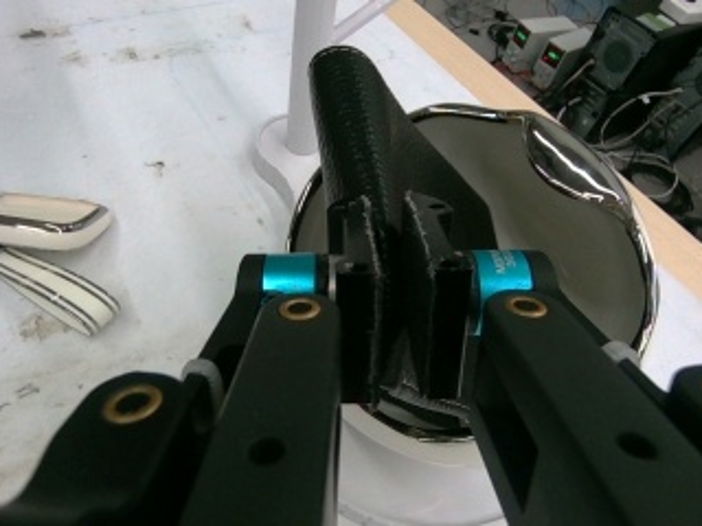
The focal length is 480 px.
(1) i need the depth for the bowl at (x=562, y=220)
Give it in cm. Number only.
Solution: 16.7
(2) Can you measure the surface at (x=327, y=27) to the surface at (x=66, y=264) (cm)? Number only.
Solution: 17.7
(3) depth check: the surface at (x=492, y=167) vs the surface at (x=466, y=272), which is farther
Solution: surface at (x=492, y=167)
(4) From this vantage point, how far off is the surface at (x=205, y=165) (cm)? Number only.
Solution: 29.4
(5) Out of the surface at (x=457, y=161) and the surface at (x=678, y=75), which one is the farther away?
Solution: surface at (x=678, y=75)
